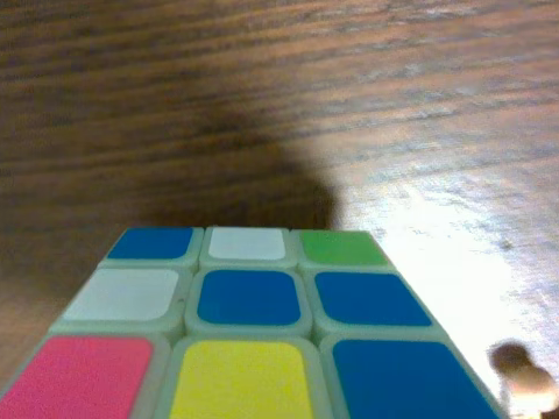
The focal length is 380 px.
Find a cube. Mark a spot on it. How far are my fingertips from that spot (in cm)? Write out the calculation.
Where the fingertips would meet: pixel (234, 346), depth ≈ 9.5 cm
Cube: pixel (242, 377), depth ≈ 4.8 cm
Ahead = object depth − fingertip depth = 4.8 − 9.5 = -4.7 cm
Right of the fingertips ≈ 0.1 cm
Down from the fingertips ≈ -1.3 cm
Distance = √(ahead² + right² + down²) = √((-4.7)² + 0.1² + (-1.3)²) = 4.9 cm
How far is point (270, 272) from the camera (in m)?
0.07
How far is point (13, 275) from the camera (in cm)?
10.1
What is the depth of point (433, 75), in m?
0.08
